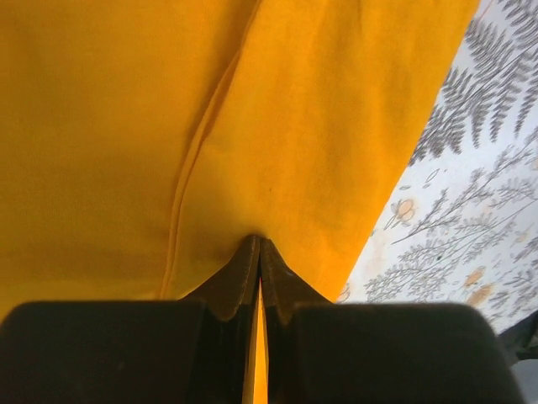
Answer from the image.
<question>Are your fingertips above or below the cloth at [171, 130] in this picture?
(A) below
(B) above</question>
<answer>(A) below</answer>
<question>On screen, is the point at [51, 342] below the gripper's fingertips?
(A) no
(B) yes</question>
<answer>(B) yes</answer>
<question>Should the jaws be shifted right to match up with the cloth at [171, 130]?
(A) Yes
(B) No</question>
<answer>(B) No</answer>
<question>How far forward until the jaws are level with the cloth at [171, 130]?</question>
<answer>0.9 centimetres.</answer>
